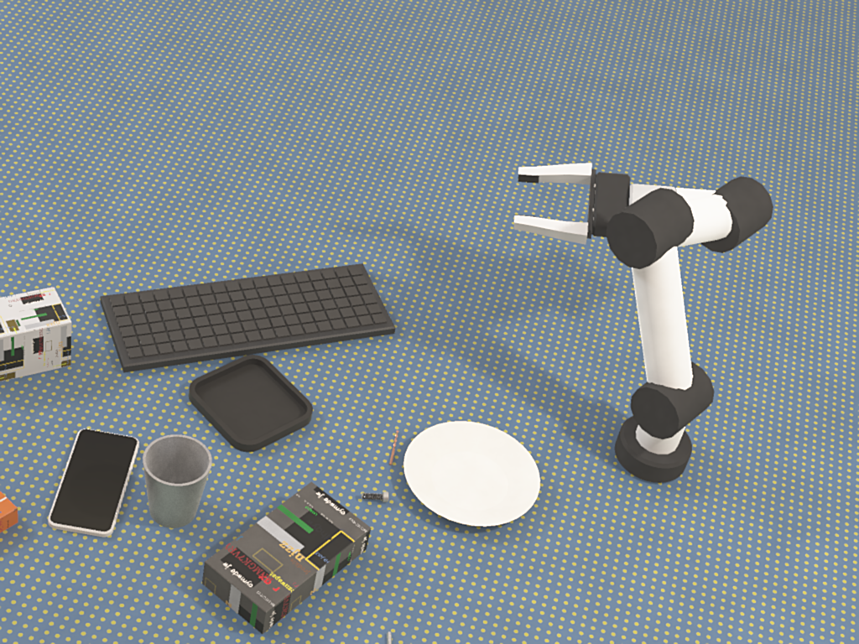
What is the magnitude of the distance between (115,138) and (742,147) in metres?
0.992

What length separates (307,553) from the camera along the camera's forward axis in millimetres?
1699

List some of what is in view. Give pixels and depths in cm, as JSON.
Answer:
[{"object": "tray", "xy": [250, 402], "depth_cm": 190.1}, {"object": "bolt", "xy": [377, 496], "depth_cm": 181.8}]

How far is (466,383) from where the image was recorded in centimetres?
199.4

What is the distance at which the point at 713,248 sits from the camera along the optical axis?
189.2cm

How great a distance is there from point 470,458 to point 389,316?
9.89 inches

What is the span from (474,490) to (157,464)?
379mm

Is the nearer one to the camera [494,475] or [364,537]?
[364,537]

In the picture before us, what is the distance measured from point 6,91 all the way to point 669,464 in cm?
111.4

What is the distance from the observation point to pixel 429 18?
2.626 meters

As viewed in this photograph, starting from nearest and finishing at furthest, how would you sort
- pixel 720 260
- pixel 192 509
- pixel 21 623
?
pixel 21 623 → pixel 192 509 → pixel 720 260

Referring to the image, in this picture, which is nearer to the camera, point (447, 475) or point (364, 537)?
point (364, 537)

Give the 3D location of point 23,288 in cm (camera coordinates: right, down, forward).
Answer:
(-51.9, -4.3, 198.5)

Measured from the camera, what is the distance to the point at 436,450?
1888 millimetres

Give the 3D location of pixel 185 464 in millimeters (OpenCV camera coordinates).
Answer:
(-275, 161, 1753)

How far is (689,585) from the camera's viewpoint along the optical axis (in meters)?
1.810

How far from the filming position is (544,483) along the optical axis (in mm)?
1890

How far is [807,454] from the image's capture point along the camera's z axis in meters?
2.005
